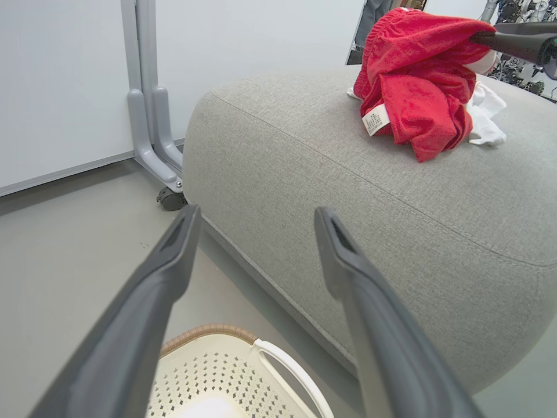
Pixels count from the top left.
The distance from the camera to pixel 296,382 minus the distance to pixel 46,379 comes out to -5.6 cm.
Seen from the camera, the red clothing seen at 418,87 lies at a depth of 31.7 cm.
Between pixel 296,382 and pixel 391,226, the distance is 19.4 cm.
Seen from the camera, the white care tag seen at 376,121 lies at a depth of 32.8 cm.
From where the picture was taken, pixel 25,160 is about 52.4 cm away.
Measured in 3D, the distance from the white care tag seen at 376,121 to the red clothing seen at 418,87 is 5.4 cm.
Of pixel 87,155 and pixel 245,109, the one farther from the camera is pixel 87,155.
